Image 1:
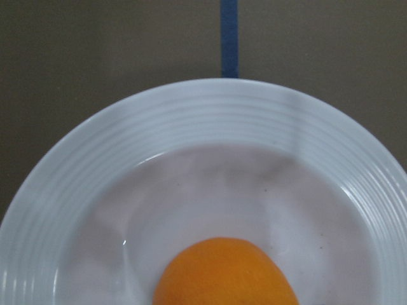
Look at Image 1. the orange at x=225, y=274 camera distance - 131 millimeters.
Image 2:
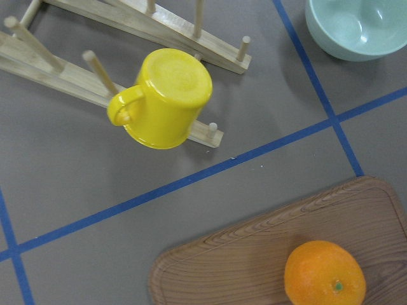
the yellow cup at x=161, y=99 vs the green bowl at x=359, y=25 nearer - The yellow cup.
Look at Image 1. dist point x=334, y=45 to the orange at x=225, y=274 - 141 millimeters.
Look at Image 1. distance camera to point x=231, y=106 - 140 millimeters.
